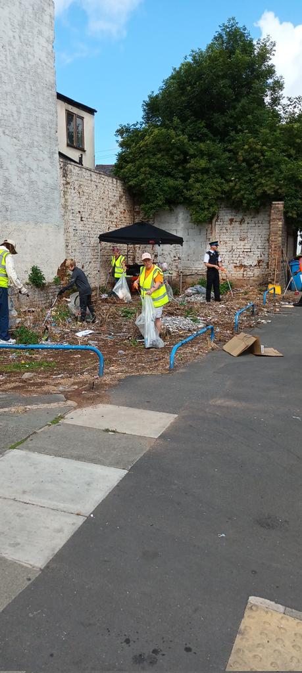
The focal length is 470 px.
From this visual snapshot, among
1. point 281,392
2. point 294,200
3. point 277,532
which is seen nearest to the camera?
point 277,532

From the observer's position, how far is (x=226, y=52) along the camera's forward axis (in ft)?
58.0

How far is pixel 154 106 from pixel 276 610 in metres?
19.3

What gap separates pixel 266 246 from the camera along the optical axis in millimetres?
17109

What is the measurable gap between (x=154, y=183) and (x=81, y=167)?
11.5ft

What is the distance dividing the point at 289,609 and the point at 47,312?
32.4ft

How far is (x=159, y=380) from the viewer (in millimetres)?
6586

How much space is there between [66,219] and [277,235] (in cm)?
748

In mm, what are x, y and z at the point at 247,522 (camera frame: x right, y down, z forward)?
(678, 1317, 3301)

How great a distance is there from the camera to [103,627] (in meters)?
2.40

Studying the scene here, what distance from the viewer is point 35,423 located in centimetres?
495

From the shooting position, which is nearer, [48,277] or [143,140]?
[48,277]

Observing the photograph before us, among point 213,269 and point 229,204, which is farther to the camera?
point 229,204

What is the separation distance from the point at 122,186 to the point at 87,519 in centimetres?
1564

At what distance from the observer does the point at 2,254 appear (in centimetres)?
872

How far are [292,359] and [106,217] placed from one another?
1023 centimetres

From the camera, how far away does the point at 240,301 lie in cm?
1432

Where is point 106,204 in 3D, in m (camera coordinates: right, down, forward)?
(-1.53, -4.58, 16.23)

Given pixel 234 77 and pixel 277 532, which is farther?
pixel 234 77

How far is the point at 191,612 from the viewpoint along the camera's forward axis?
2.50 m

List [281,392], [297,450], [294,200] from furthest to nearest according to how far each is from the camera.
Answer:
[294,200] > [281,392] > [297,450]

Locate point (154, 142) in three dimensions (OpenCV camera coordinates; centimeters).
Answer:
(12, -703, 1695)

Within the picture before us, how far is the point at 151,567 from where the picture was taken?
2.83 meters
